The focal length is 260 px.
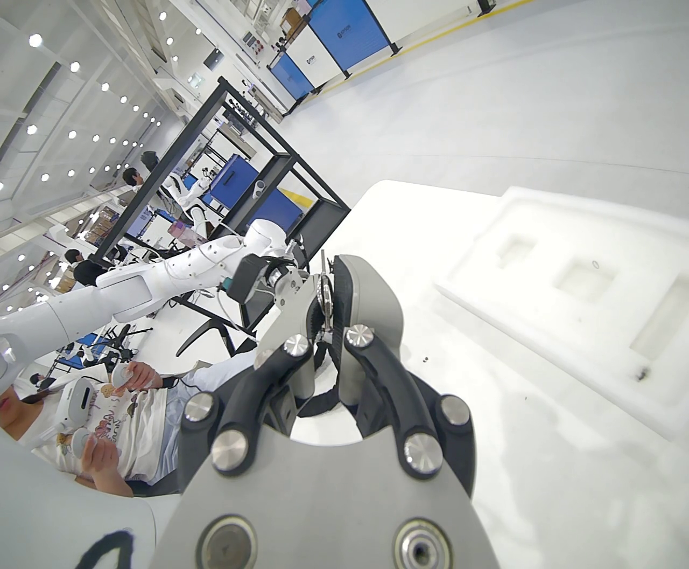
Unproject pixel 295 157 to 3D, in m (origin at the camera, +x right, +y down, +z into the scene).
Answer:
(-0.168, -0.443, 0.989)

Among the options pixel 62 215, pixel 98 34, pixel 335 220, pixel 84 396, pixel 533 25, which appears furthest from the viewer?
pixel 62 215

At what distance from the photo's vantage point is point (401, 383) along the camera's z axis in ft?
0.23

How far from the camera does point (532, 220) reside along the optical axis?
14.33 inches

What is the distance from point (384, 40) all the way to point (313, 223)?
3063 mm

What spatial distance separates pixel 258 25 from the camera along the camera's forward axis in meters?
4.22

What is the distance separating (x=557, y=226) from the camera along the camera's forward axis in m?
0.34

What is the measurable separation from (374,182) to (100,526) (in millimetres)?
1942

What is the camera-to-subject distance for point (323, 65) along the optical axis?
395.0 cm

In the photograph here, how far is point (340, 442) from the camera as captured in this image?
0.41 meters

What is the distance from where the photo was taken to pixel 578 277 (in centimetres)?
29.3

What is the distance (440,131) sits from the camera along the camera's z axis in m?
1.63

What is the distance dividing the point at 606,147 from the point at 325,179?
2040 millimetres

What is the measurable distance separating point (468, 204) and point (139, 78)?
22.315 feet

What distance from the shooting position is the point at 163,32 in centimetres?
409.9

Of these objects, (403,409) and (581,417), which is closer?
(403,409)

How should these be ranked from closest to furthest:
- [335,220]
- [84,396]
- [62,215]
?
[84,396], [335,220], [62,215]

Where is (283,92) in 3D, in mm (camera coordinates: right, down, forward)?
(-1085, -3514, 4947)

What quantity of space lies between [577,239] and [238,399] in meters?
0.42

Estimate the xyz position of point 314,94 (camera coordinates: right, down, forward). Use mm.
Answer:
(-463, -3286, 4679)

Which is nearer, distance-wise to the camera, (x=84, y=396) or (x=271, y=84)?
(x=84, y=396)

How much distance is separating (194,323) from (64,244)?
3.35m

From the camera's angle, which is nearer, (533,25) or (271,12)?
(533,25)
